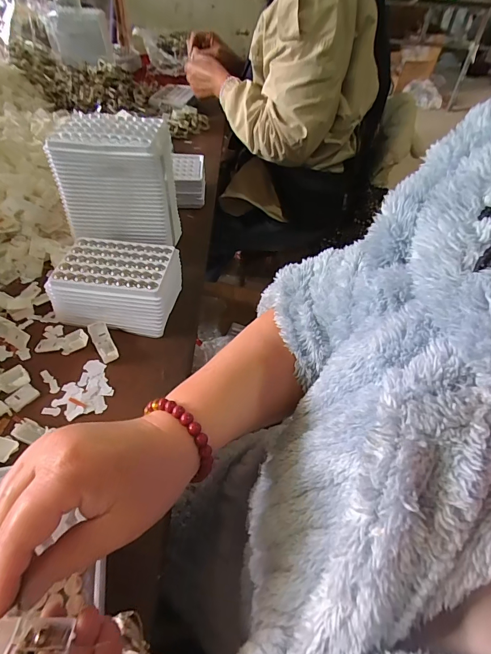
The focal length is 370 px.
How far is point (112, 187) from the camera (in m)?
0.442
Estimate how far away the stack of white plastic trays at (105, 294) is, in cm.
44.6
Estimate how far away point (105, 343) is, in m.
0.418
